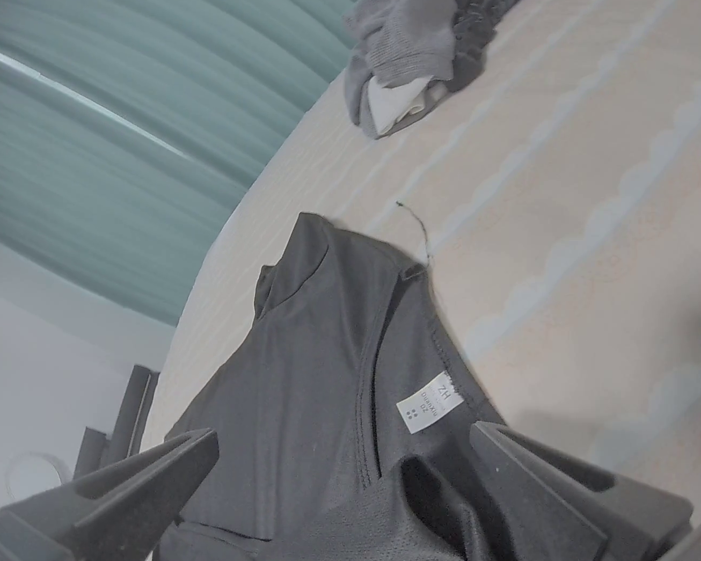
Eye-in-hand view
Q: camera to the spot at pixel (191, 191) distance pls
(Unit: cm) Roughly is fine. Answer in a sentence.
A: Looking through the camera, the spot at pixel (191, 191) is about 152cm away.
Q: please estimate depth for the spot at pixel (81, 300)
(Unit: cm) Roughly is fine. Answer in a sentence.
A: The camera sees the spot at pixel (81, 300) at a depth of 179cm.
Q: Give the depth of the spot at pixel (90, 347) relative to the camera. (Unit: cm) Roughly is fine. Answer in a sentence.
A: The distance between the lens and the spot at pixel (90, 347) is 172cm.
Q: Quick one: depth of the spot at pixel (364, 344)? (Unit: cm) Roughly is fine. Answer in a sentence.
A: The z-distance from the camera to the spot at pixel (364, 344) is 19cm.
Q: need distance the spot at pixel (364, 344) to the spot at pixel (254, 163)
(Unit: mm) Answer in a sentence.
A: distance from the spot at pixel (364, 344) to the spot at pixel (254, 163) is roughly 1585mm
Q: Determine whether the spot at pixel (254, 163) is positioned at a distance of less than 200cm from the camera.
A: Yes
